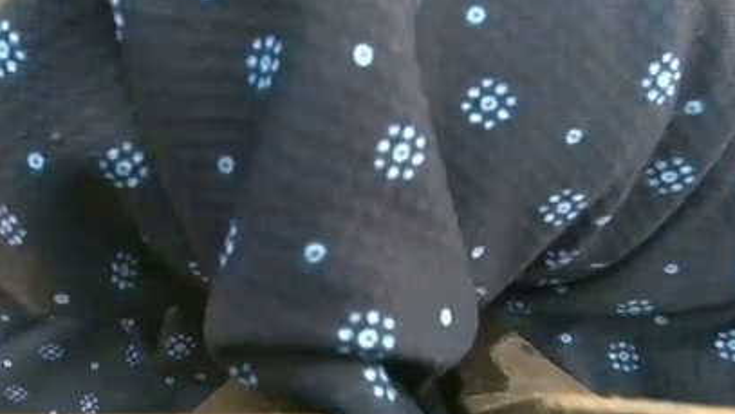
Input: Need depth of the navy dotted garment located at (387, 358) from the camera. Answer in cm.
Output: Approximately 6.8 cm
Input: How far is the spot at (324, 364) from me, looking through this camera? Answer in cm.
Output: Approximately 6.5 cm
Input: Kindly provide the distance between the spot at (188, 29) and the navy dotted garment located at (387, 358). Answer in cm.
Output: Approximately 4.8 cm
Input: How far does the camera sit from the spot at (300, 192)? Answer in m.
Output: Approximately 0.069 m
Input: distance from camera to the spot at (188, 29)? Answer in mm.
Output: Approximately 74 mm
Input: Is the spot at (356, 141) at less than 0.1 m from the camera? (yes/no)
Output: Yes
